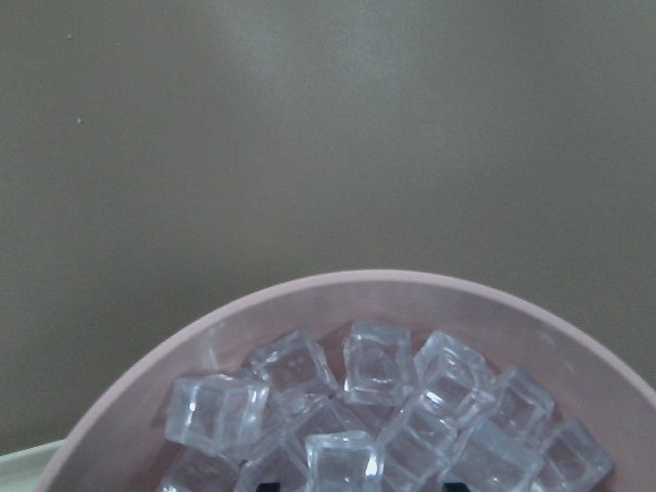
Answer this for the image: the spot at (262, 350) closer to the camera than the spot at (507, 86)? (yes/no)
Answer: Yes.
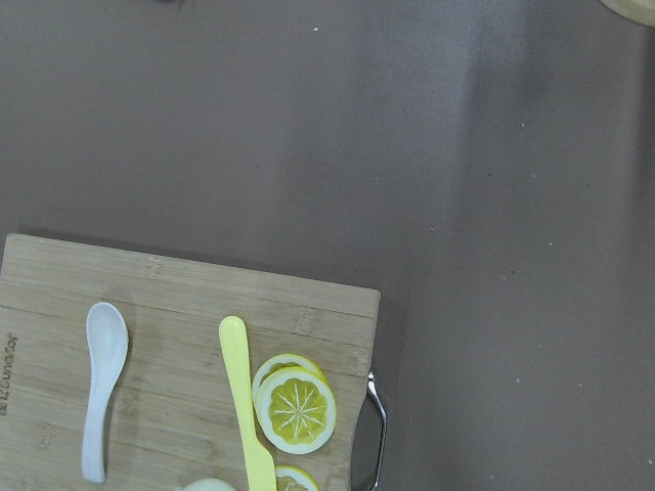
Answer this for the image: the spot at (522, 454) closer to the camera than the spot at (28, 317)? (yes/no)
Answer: Yes.
